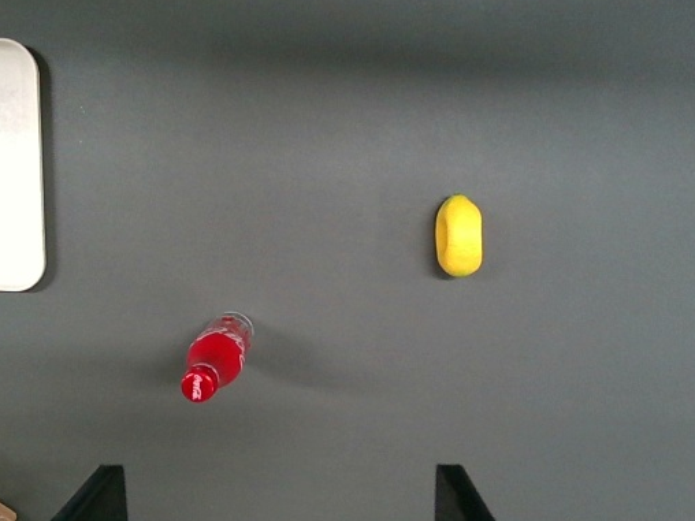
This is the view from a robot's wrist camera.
If my eyes are on the yellow lemon and I'm where the camera is, should I glance left or right to spot the red bottle at (215, 360)? Left
Which direction, left or right, would you tug the red bottle at (215, 360) to get it farther from the middle of the image? Left
To tow the yellow lemon toward the nearer side edge of the picture, do you pull it left? No
If a gradient fades the image to black at its top edge, which of the yellow lemon or the red bottle at (215, 360) would be dimmed more? The yellow lemon
